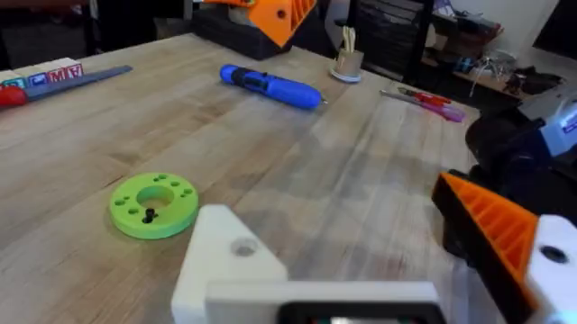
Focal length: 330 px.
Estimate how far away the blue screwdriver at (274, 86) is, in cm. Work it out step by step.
Real span: about 20.9 cm
Endpoints: (220, 69), (321, 102)
Span in pixels = sqrt((321 - 220)^2 + (102 - 69)^2) = 106 px
Depth = focal length * real span / span in pixels = 330 * 20.9 / 106 = 65.1 cm
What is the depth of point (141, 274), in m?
0.30
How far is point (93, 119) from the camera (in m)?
0.48
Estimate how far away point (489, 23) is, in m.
1.81
